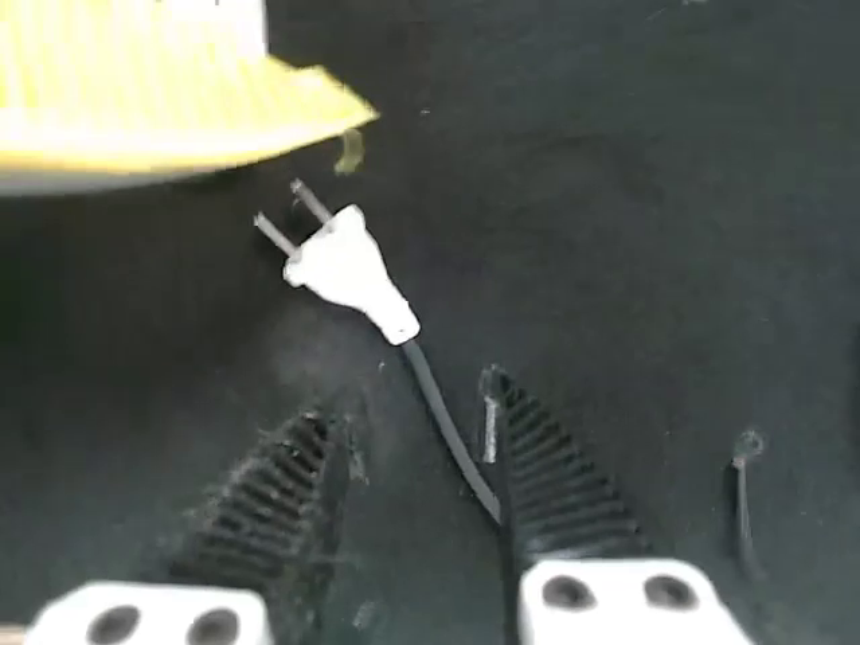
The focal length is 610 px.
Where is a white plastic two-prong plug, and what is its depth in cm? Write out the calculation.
Location: (339, 262)
Opposite edges: (305, 286), (378, 246)
Span in pixels = √((378 - 305)² + (286 - 246)²) = 83 px
True span ≈ 2.3 cm
Distance = focal length × true span / span in pixels = 610 × 2.3 / 83 = 16.9 cm
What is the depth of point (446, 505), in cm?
18.8
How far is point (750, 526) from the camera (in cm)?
21.0
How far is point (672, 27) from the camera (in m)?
0.173
